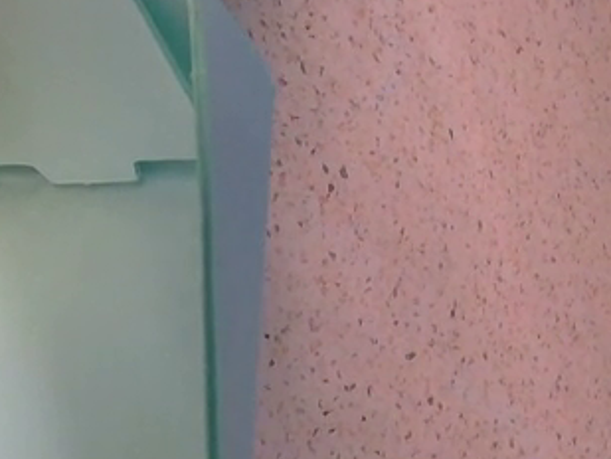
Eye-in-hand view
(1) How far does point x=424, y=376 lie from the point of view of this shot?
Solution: Around 29.2 cm
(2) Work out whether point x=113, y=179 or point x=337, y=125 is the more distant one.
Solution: Point x=337, y=125
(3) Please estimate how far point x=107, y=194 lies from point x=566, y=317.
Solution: Around 28.2 cm
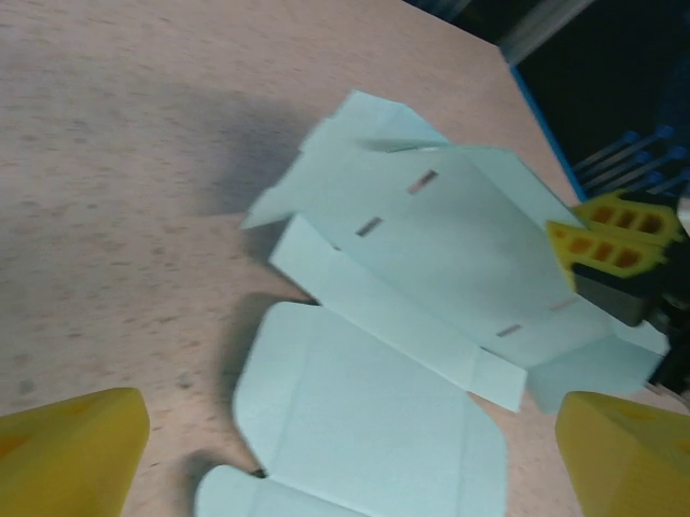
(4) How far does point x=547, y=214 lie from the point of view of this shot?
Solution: Around 22.7 cm
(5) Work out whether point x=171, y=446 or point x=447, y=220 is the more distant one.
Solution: Point x=447, y=220
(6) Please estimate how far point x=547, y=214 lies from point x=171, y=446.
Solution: Around 22.3 cm
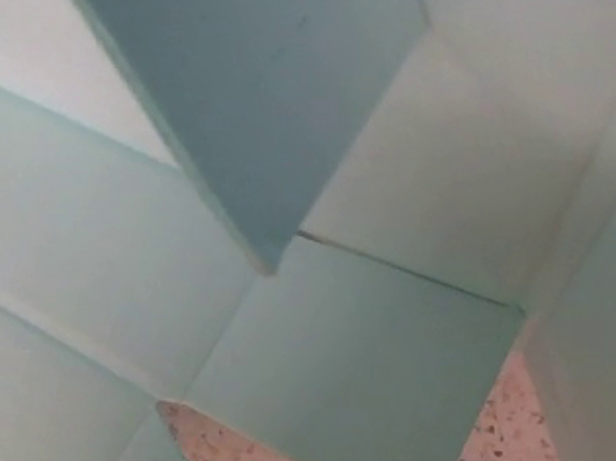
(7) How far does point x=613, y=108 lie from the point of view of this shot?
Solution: Around 8.3 cm
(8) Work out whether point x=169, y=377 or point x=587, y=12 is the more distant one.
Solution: Point x=169, y=377
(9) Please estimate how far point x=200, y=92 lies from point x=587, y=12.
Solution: Around 4.1 cm
